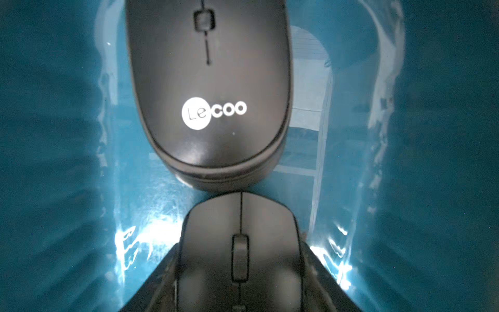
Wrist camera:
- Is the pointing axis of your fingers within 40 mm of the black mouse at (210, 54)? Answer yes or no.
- no
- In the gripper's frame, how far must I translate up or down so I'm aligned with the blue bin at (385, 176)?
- Go 41 mm up.
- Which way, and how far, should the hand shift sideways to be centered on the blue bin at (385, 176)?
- My estimate is 68 mm right.
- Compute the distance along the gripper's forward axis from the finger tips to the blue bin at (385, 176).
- Something like 10 mm.
